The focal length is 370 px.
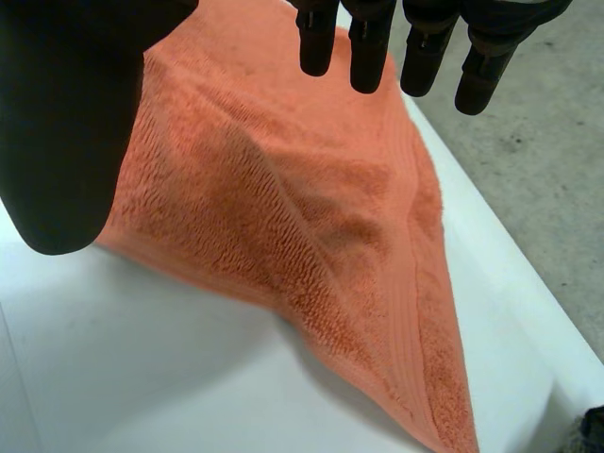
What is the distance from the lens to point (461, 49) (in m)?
0.52

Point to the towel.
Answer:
(283, 217)
